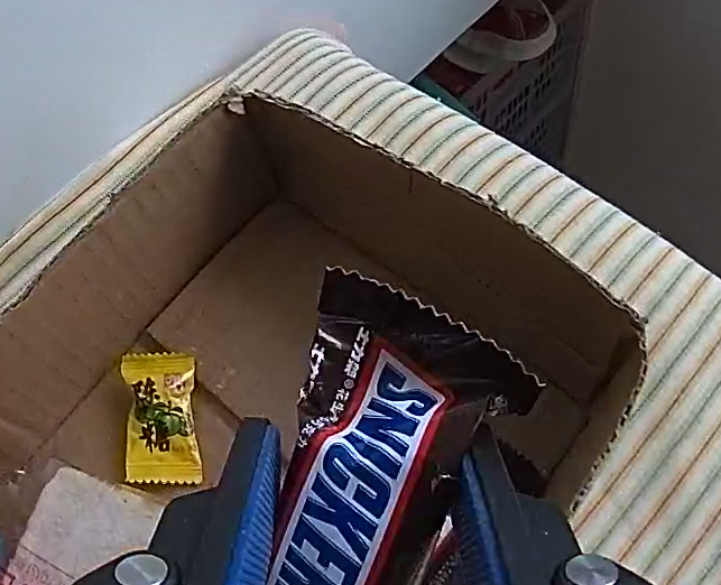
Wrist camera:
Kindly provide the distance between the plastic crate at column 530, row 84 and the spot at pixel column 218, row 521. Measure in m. approx. 0.701 m
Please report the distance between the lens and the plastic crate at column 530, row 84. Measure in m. approx. 0.709 m
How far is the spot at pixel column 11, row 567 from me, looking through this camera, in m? approx. 0.185 m
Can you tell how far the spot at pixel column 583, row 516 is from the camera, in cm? approx. 21.6 cm
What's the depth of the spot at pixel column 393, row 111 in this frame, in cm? approx. 30.0 cm
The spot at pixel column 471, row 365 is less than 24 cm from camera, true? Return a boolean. true
